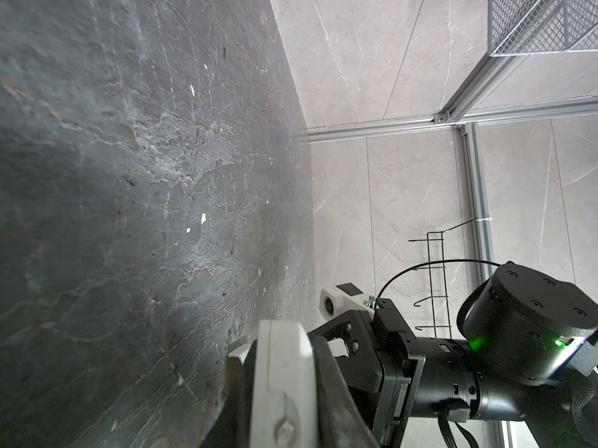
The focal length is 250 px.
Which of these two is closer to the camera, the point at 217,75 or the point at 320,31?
the point at 217,75

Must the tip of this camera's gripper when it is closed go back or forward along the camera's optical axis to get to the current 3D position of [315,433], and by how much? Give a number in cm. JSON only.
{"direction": "back", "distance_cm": 3.4}

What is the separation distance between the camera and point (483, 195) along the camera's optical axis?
72.1 cm

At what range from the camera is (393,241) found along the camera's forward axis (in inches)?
30.80

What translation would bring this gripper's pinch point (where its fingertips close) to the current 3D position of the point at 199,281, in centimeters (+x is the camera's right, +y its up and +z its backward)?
(-5.2, 1.6, -4.5)

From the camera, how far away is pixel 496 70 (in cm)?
51.1

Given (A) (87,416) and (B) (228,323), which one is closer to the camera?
(A) (87,416)

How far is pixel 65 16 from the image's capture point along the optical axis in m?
0.072

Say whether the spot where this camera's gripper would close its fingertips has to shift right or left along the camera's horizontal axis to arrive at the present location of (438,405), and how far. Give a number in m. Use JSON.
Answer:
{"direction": "right", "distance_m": 0.112}

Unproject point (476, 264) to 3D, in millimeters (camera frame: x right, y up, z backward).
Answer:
(503, -107, -738)

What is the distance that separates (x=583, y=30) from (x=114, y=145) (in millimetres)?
500

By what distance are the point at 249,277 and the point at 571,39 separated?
0.471 meters

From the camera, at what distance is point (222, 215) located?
172 mm

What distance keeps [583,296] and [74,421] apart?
0.294 metres

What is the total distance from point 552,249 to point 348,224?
1.793ft

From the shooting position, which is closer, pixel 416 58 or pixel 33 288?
pixel 33 288

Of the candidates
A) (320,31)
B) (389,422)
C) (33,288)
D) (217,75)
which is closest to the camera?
(33,288)

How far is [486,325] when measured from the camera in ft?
0.657

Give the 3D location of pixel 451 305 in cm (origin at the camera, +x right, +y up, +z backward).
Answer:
(43.2, -21.6, -73.9)

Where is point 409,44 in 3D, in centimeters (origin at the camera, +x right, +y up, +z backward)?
(20.9, 32.0, -47.1)

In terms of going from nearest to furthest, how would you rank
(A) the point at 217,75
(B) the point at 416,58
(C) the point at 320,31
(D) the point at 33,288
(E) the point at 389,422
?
(D) the point at 33,288
(A) the point at 217,75
(E) the point at 389,422
(C) the point at 320,31
(B) the point at 416,58

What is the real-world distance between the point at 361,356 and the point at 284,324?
147mm

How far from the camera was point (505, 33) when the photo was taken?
12.13 inches

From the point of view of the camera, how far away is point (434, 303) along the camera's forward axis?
0.746m

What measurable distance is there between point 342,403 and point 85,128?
11.0 cm

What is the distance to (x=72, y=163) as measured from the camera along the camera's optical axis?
74 millimetres

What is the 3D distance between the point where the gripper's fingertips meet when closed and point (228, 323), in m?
0.095
